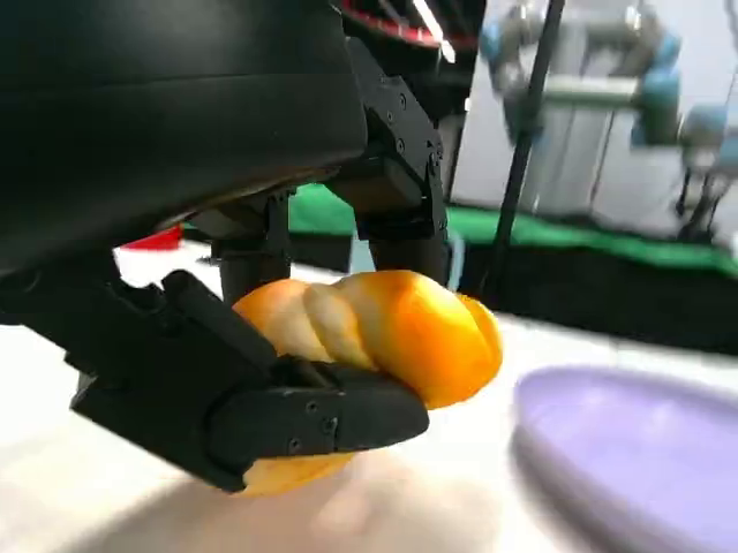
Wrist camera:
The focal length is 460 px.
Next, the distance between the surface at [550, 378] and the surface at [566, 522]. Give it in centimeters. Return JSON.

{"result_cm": 11.5}

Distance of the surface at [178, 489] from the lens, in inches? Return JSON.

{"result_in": 6.5}

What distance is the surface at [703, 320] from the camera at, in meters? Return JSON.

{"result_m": 0.695}

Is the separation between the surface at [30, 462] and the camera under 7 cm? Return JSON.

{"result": false}

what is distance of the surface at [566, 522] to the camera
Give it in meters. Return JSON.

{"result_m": 0.178}

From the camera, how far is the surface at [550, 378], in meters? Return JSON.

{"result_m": 0.282}

